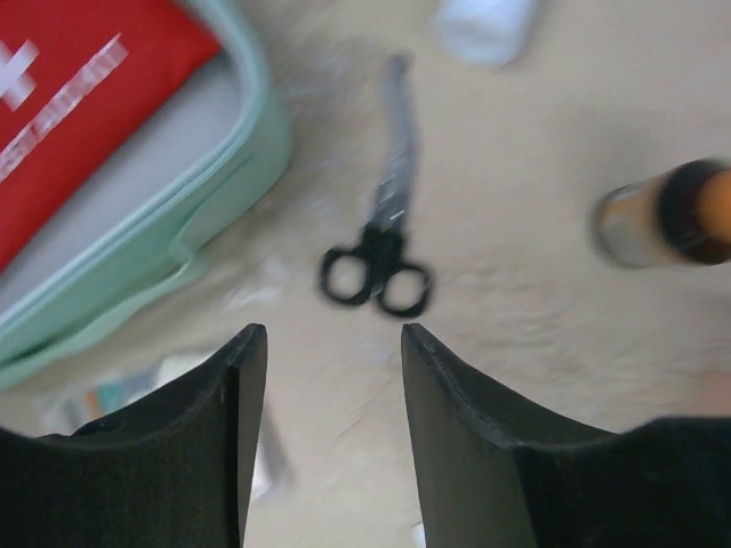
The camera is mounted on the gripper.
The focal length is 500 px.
the orange-capped bottle near column 703, row 210 depth:
0.199 meters.
point column 127, row 91 z-depth:
0.253 meters.
3D dist the orange-capped bottle near column 703, row 210 to point column 247, row 160:
0.187 meters.
point column 247, row 160 or point column 554, row 407 in front:
Point column 247, row 160.
depth of point column 32, row 43:
0.251 meters.
estimated 3D distance, point column 554, row 407 to point column 32, row 43:
0.341 meters.
point column 530, row 201 range from camera:
0.279 meters.
point column 565, row 47 camera distance:
0.281 meters.
